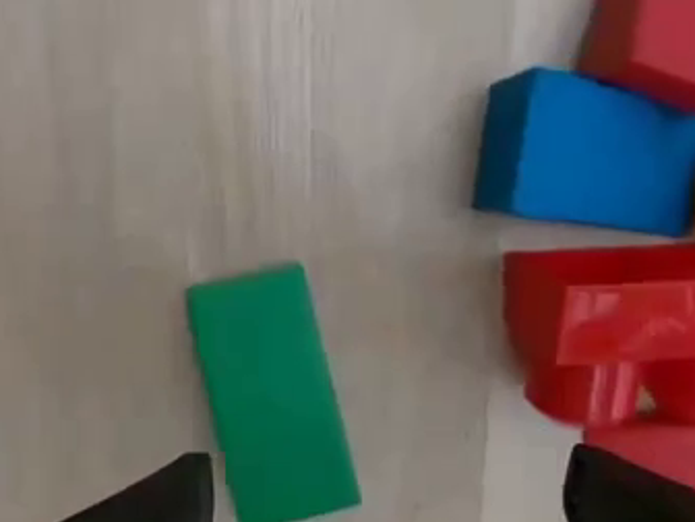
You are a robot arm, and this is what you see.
the long green block located at (x=269, y=394) real width (cm):
3
the long green block located at (x=269, y=394) span (cm):
6
